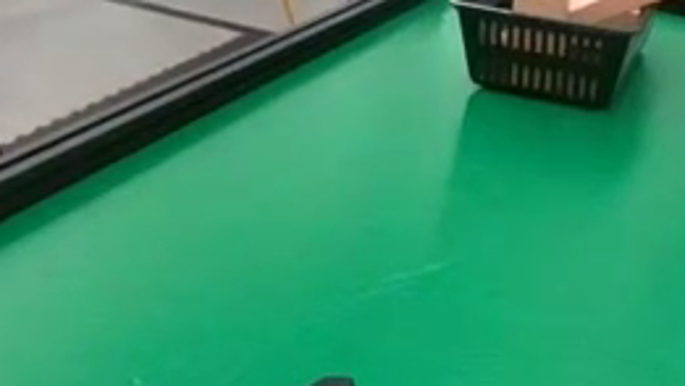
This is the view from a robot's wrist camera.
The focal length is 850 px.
Would you say the spot at <321, 82> or the spot at <589, 274> is farther from the camera? In this photo, of the spot at <321, 82> and the spot at <589, 274>, the more distant one is the spot at <321, 82>.
Estimate depth: the spot at <633, 103>. Along the camera's viewing axis, the spot at <633, 103> is 51.6 cm out.
Estimate the distance that separates the spot at <321, 82> and the spot at <87, 150>. The actual distance between the spot at <321, 82> and the spot at <87, 150> is close to 16.1 cm.
From the camera's point of view, which is nearer: the spot at <87, 150> or the spot at <465, 342>? Between the spot at <87, 150> and the spot at <465, 342>, the one that comes first in depth is the spot at <465, 342>.
Where along the depth axis is the spot at <87, 235>, counting from the camera? The spot at <87, 235> has a depth from the camera of 39.0 cm.
